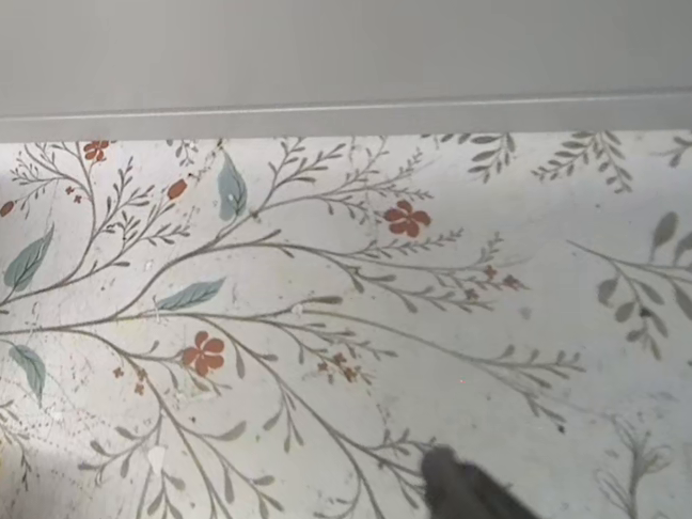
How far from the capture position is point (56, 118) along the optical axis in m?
0.309

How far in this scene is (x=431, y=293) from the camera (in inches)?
11.43

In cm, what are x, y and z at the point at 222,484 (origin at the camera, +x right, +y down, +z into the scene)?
(-4.4, 7.2, 27.0)

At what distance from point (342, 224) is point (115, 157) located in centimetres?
10.6

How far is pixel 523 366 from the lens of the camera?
0.280 meters

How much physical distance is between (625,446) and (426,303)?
63 millimetres

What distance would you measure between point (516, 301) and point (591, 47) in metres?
0.083

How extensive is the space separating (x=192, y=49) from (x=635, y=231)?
6.26 inches

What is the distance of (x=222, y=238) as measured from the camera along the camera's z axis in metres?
0.303

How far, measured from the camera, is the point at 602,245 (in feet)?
0.963

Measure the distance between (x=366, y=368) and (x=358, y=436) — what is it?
21 mm

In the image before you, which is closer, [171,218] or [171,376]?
[171,376]

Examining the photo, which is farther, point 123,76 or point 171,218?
point 171,218

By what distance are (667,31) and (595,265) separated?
0.245ft

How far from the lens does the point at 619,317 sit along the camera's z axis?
0.933 ft

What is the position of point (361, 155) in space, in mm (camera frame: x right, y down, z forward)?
(5, -40, 313)

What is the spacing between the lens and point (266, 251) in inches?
11.82

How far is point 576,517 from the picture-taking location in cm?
26.3

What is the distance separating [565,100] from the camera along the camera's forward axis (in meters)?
0.293

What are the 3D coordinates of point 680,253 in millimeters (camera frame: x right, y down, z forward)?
(100, -6, 290)
